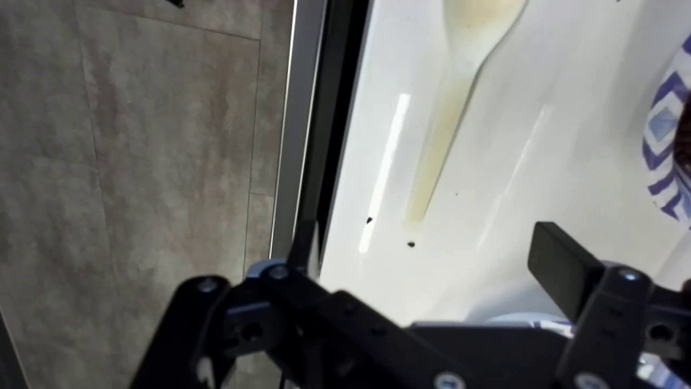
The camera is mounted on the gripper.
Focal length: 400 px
> In terms of depth, which comes first from the camera: the surface at (122,19) or the pale spoon located at (453,97)?
A. the surface at (122,19)
B. the pale spoon located at (453,97)
B. the pale spoon located at (453,97)
> Which of the surface at (124,64) and the surface at (334,79) is at the greater distance from the camera?
A. the surface at (124,64)
B. the surface at (334,79)
A. the surface at (124,64)
> What's the camera's distance to the surface at (106,218)?
A. 1320 millimetres
B. 677 millimetres
C. 347 millimetres
D. 178 millimetres
A. 1320 millimetres
> Estimate how far from the lens the surface at (99,143) is.
A. 1169 millimetres
B. 678 millimetres
C. 2016 millimetres
A. 1169 millimetres
> Identify whichever of the surface at (388,37) and the surface at (161,242) lies farther from the camera.
A. the surface at (161,242)
B. the surface at (388,37)
A. the surface at (161,242)
